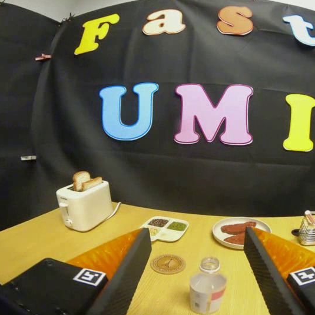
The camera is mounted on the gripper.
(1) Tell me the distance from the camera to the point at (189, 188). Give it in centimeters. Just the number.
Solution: 86.2
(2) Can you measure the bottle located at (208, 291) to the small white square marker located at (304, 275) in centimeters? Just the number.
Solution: 23.6
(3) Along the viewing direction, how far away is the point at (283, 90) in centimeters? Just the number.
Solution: 69.5
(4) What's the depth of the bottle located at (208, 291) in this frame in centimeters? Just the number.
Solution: 21.5
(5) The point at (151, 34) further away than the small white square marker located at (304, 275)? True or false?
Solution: true
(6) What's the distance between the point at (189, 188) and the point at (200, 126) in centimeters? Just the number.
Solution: 32.4
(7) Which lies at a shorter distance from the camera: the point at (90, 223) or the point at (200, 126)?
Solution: point at (90, 223)
